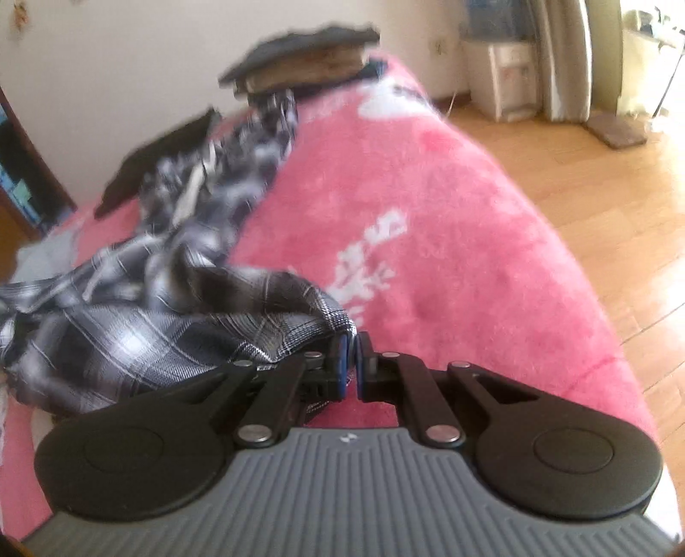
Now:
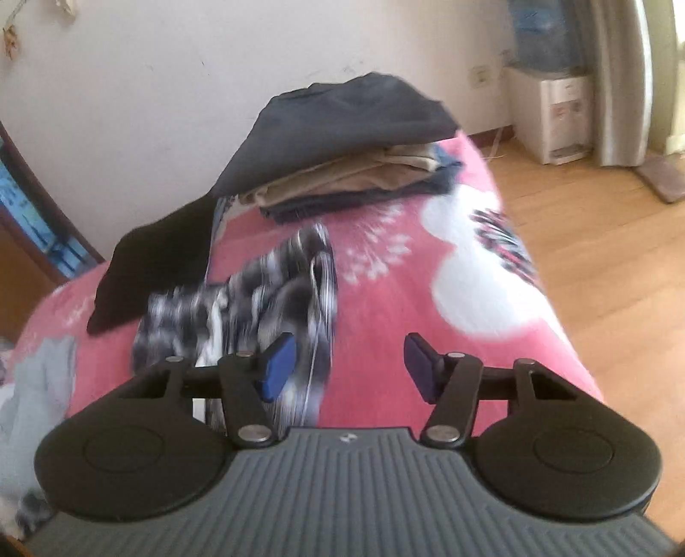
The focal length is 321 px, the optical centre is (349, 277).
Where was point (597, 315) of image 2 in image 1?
hidden
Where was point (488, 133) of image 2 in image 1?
[447, 97]
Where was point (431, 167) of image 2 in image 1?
[363, 64]
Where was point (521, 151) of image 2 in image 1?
[476, 112]
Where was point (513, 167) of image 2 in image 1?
[468, 123]
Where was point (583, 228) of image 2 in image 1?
[530, 165]
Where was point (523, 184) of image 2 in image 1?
[475, 134]
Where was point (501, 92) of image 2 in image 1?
[458, 62]
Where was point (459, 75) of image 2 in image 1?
[419, 47]
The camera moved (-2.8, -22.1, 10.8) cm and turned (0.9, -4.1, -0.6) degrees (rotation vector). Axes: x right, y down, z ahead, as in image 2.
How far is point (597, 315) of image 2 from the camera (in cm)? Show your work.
In image 1: hidden, so can't triangulate
Depth ≈ 63.4 cm
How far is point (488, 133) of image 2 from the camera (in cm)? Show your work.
In image 1: (447, 97)
Lens distortion: too large to triangulate
Depth ≈ 121.9 cm
